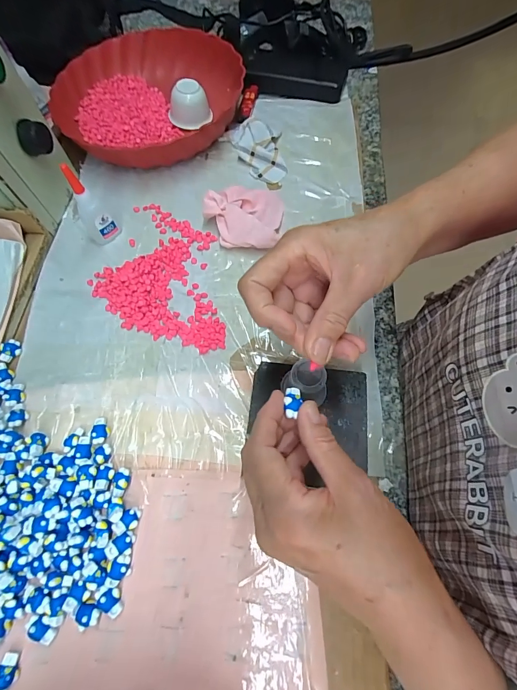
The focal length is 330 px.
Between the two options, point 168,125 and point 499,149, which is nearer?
point 499,149

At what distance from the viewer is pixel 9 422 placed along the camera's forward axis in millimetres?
294

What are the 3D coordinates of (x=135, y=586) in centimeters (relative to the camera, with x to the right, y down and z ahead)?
(-9.2, 18.1, 25.0)

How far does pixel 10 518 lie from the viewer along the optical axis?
262mm

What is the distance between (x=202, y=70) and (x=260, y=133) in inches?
6.41

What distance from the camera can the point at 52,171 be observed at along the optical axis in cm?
38.4

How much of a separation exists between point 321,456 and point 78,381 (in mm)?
244

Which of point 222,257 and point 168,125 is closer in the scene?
point 222,257

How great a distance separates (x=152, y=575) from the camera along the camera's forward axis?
0.253 m

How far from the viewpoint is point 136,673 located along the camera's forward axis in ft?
0.763

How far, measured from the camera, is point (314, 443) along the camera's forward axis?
0.650ft

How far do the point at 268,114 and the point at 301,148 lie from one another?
0.091 meters

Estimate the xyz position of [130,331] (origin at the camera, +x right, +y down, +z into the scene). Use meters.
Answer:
(-0.129, -0.014, 0.337)

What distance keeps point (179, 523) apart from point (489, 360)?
0.821 feet

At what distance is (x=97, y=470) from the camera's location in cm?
27.3

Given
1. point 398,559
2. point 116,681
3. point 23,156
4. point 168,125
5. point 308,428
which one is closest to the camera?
point 398,559

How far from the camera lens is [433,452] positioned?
0.788 ft

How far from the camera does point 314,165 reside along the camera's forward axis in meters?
0.422

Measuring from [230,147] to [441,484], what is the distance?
44.3 cm

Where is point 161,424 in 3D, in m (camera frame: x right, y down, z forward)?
(-0.086, 0.071, 0.297)

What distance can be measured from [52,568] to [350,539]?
0.230 meters

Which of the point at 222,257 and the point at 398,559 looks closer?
the point at 398,559

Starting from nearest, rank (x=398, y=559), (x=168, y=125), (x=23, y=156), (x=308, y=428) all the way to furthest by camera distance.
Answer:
(x=398, y=559), (x=308, y=428), (x=23, y=156), (x=168, y=125)
